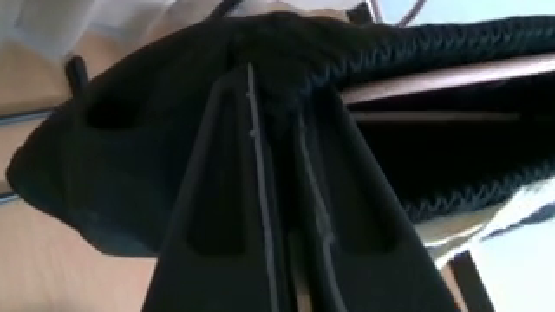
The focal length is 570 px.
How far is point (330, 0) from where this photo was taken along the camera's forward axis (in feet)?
5.679

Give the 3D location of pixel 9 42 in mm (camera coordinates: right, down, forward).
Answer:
(-629, -266, 1257)

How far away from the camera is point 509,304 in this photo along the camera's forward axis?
1.701 metres

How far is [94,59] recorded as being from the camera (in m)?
1.360

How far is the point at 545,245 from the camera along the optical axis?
5.218 feet

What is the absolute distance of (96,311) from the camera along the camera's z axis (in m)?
1.182

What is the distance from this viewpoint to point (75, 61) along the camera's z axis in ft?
4.298

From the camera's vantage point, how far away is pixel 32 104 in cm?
123.9

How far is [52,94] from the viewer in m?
1.272

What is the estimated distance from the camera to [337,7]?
1803 millimetres

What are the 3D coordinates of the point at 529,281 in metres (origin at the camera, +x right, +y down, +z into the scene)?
(0.689, 0.341, 1.638)
